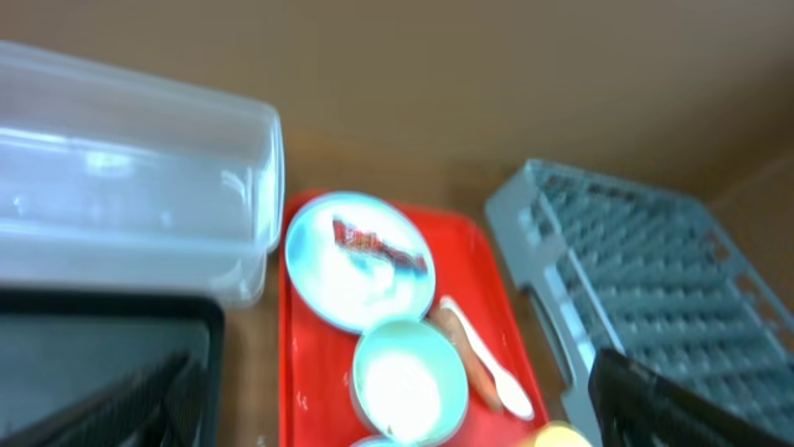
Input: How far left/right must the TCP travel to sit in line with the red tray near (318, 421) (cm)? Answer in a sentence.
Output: Measured left/right from the fingertips, the red tray near (318, 421) sits 7 centimetres to the left.
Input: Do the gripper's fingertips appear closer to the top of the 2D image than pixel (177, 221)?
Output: No.
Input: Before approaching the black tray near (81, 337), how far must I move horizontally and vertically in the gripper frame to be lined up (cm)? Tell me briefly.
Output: You'd move 26 centimetres to the left and 15 centimetres down.
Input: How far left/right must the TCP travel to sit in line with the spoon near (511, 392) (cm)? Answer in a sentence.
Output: Measured left/right from the fingertips, the spoon near (511, 392) sits 13 centimetres to the right.
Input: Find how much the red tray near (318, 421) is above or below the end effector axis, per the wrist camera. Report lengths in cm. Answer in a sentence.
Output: The vertical component of the red tray near (318, 421)'s offset from the gripper axis, in the wrist image, is 25 centimetres down.
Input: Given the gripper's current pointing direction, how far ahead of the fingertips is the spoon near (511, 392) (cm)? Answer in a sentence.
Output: To be level with the spoon near (511, 392), the gripper must still advance 25 centimetres.
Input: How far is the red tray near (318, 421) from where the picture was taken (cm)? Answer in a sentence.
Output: The picture puts the red tray near (318, 421) at a depth of 36 centimetres.
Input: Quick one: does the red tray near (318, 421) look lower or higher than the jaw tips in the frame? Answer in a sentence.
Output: In the frame, the red tray near (318, 421) appears lower than the jaw tips.
